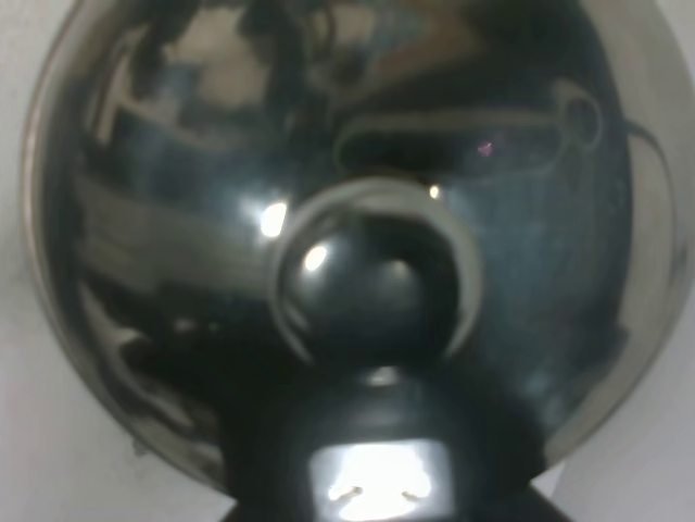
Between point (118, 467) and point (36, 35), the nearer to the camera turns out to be point (36, 35).
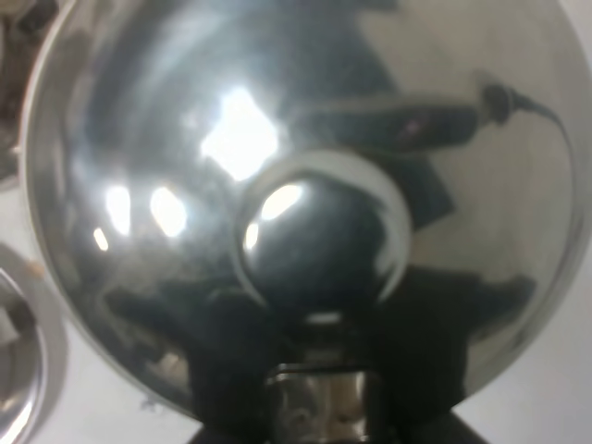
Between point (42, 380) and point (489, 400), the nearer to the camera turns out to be point (42, 380).
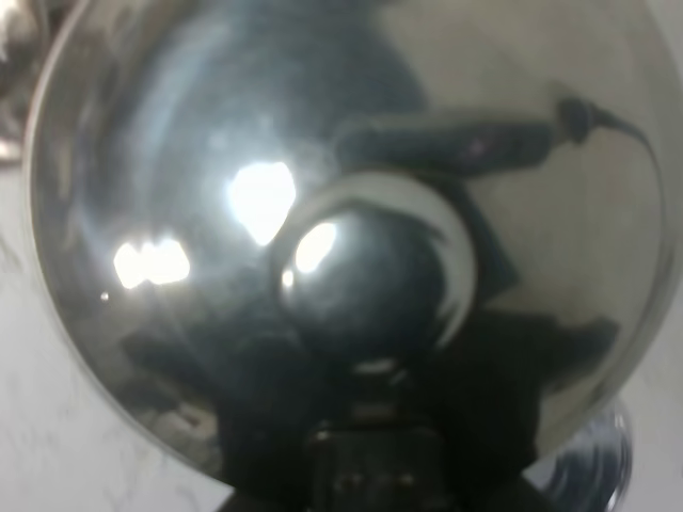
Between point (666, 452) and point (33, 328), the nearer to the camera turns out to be point (33, 328).
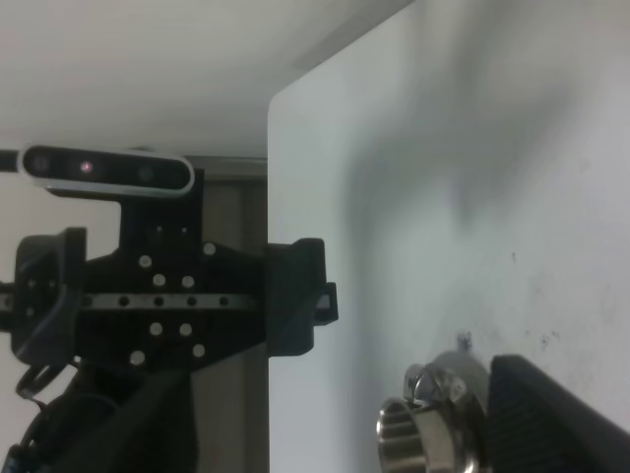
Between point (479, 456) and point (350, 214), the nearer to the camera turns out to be point (479, 456).
